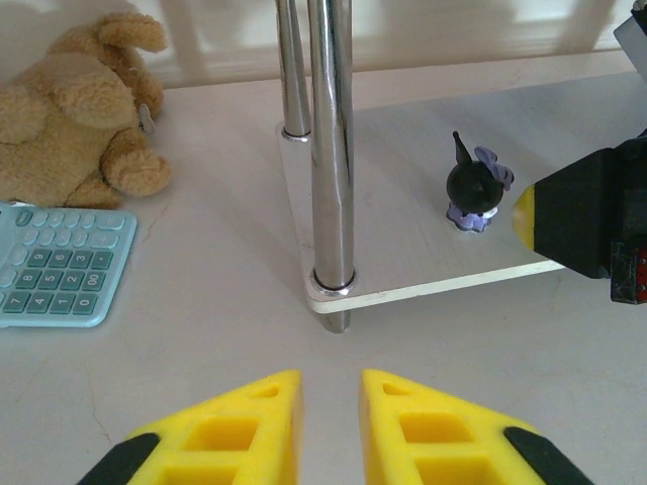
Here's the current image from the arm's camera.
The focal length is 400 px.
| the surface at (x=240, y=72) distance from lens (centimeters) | 53.8 |
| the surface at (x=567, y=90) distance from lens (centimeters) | 39.0 |
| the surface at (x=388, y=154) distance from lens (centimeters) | 33.9 |
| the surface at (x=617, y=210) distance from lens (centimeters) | 17.6 |
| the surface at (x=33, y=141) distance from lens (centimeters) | 32.7 |
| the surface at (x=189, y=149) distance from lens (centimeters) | 45.2 |
